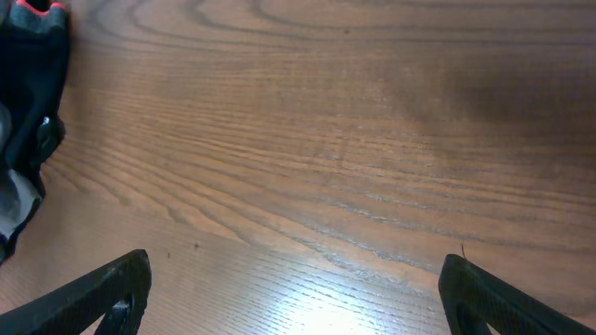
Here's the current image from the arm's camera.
1. How far into the scene is the spot at pixel (195, 181), counting from the camera?
316 mm
2. What depth does the camera see the spot at pixel (25, 262) at?
419 mm
3. If I'm looking through this camera, how far away is the spot at pixel (192, 52)?
344 mm
4. How much farther than the spot at pixel (215, 181) is the spot at pixel (59, 192) from the camera?
105 mm
5. Determine whether the spot at pixel (264, 218) is positioned at a distance of less than 390 mm from the camera.
yes
6. Say the depth of the spot at pixel (426, 61).
238 mm
